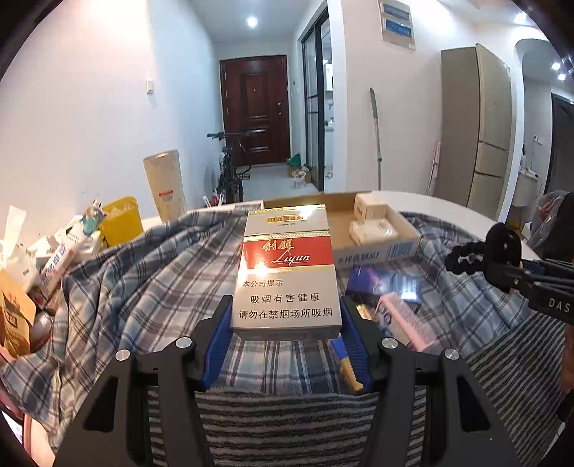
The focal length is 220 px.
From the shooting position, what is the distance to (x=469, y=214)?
1.558 feet

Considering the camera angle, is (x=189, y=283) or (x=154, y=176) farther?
(x=154, y=176)

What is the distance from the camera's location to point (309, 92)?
244.9 cm

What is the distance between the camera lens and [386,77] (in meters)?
1.172

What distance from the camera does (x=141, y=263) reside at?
0.269 metres

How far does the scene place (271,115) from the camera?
11.731ft

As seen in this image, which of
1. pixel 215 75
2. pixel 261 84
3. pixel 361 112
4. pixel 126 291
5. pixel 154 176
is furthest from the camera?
pixel 261 84

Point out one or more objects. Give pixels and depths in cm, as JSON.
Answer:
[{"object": "cigarette carton", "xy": [287, 273], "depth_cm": 11.6}]

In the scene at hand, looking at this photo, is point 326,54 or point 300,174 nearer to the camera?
point 326,54

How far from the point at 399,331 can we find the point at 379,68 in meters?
1.763

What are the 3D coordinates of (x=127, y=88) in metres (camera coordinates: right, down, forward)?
(-0.769, -0.743, 0.651)

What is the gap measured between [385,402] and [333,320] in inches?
2.04

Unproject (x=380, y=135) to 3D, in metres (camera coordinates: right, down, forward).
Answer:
(0.707, -0.805, 1.409)

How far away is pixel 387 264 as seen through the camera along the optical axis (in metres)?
0.314

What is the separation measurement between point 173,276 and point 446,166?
2.079 meters

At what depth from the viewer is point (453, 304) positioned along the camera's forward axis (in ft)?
0.705

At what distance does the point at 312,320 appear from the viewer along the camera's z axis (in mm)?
98

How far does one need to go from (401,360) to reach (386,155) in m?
1.766
